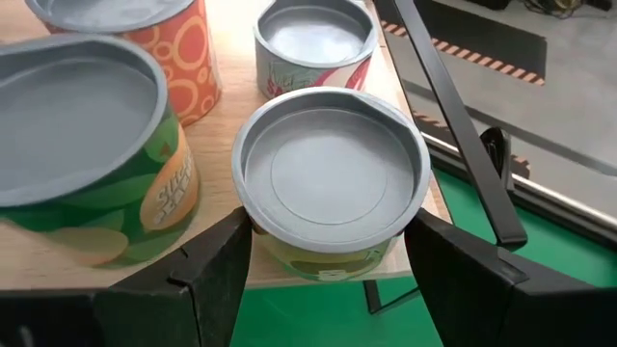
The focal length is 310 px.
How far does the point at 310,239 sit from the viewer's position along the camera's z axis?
0.09 m

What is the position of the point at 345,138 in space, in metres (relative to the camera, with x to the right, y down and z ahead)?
(0.013, -0.013, 0.114)

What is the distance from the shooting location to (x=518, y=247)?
97mm

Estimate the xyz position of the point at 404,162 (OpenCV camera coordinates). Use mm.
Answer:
(33, -4, 108)

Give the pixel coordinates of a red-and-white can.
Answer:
(313, 43)

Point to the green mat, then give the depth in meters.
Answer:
(540, 240), 0.301 meters

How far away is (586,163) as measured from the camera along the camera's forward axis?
1.37m

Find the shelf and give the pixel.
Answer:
[231,115]

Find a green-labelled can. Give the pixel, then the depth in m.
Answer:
(87, 165), 0.089 m

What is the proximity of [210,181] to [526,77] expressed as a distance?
6.654 feet

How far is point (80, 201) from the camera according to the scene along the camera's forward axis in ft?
0.29

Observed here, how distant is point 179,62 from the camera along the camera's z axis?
146 millimetres

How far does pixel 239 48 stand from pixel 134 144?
0.449 ft

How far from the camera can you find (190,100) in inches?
6.38

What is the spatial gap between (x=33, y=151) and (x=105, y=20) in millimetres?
70

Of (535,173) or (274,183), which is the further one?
(535,173)

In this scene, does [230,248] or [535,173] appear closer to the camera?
[230,248]

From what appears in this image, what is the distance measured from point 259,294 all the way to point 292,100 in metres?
0.20

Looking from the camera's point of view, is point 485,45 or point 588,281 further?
point 485,45

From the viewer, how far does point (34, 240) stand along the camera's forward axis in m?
0.13

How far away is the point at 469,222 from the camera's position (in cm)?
30.8

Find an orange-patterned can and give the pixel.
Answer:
(153, 48)
